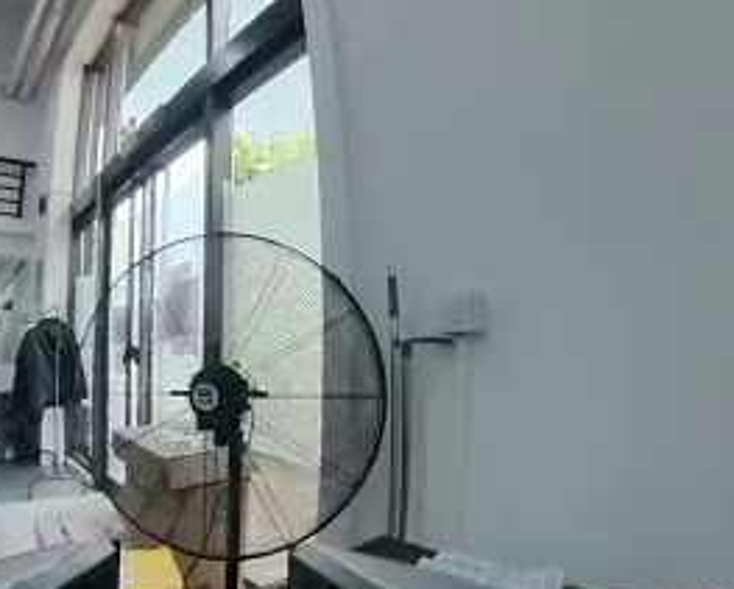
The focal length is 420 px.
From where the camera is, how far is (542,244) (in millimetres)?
853

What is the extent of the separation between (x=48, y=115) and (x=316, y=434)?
14.622ft

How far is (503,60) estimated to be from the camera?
90.9cm

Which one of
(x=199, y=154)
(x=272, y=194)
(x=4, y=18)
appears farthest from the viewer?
(x=4, y=18)

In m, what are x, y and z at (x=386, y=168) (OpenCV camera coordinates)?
(0.055, -0.306, 1.069)

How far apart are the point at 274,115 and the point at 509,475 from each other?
1670 millimetres

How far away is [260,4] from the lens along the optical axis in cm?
191.7

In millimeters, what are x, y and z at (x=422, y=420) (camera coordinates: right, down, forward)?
(130, 270, 947)

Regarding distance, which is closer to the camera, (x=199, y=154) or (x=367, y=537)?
(x=367, y=537)

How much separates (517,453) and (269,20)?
1895 millimetres

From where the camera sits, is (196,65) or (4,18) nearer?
(196,65)

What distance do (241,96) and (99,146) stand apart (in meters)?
1.993

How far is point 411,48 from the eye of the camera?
104.4 cm

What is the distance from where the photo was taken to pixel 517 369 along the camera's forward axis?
856 millimetres

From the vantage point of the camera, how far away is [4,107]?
3.387 m

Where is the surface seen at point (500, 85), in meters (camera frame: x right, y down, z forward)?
(0.302, -0.436, 0.912)

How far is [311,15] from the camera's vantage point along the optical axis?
4.089 ft

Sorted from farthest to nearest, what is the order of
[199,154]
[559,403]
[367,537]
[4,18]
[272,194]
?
[4,18] > [199,154] > [272,194] > [367,537] > [559,403]

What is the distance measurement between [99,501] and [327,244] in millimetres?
2449

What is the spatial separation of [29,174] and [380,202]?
4.515m

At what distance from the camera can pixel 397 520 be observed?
2.857 ft

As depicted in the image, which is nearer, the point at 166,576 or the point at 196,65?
the point at 166,576

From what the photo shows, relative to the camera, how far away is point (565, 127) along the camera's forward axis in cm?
83.5
